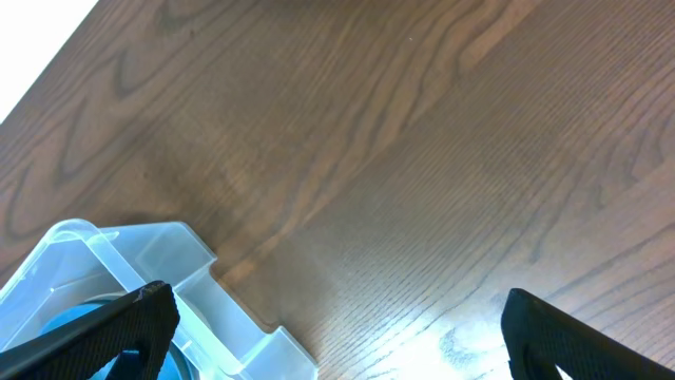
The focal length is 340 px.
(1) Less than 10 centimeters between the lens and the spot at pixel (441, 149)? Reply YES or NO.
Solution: NO
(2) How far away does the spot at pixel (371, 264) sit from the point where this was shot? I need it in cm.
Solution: ~35.8 centimeters
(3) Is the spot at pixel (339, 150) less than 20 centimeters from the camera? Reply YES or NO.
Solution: NO
